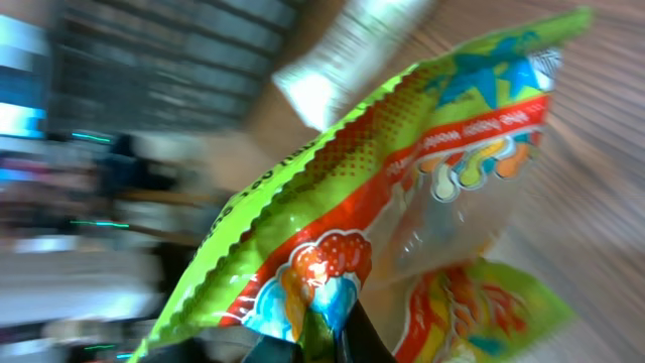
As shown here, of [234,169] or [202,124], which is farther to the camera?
[234,169]

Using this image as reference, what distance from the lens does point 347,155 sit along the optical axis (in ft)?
0.287

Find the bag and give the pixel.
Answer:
(403, 201)

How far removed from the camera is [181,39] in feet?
1.192

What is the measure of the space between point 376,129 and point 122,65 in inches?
14.39

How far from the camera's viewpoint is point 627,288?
20.1 centimetres

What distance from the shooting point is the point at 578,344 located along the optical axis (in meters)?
0.216

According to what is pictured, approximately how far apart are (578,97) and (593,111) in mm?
14

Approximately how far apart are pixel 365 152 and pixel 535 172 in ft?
0.710

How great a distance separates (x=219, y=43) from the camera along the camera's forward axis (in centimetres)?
38.8

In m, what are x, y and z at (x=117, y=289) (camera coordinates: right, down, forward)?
(-0.210, 0.114, 0.336)

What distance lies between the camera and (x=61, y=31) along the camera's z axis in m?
0.307

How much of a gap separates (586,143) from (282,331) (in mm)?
253

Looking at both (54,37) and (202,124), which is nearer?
(54,37)

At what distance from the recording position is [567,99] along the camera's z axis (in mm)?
233

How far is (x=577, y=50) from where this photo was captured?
23.1 centimetres

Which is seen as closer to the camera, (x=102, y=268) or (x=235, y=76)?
(x=102, y=268)

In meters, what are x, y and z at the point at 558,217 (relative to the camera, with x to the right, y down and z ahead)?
(0.170, 0.027, 0.231)
